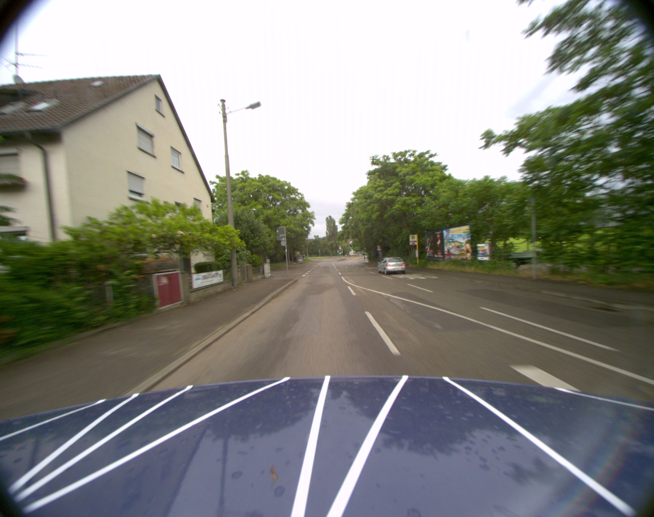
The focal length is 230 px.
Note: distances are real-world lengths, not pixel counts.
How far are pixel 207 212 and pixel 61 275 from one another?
13510mm

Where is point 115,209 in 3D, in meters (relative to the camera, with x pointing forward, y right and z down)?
(9.78, -9.08, -2.20)

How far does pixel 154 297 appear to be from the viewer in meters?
6.95

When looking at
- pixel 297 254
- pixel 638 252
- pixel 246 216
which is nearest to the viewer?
pixel 638 252

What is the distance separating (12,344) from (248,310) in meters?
4.57

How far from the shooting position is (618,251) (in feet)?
26.3

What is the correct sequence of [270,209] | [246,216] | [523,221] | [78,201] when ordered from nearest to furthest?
[78,201] → [523,221] → [246,216] → [270,209]

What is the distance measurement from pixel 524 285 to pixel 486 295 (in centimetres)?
258

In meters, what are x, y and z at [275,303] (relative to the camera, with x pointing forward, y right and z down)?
(8.94, -2.05, 1.63)

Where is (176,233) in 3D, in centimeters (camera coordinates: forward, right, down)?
(782, -516, -94)

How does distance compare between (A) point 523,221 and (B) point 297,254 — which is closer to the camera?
(A) point 523,221

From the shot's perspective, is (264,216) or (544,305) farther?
(264,216)

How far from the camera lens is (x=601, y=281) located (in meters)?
8.14

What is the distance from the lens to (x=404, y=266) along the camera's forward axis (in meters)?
17.8

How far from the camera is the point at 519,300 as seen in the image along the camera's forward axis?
8278mm

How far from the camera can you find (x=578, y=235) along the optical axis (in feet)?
28.5

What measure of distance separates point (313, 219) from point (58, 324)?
32.0 m

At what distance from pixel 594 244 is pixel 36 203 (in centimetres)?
1965

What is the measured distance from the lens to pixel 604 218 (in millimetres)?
8485

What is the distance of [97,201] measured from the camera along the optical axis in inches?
356

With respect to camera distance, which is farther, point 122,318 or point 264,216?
point 264,216

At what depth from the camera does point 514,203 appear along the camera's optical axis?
10.8 metres

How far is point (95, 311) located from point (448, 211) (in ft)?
64.7
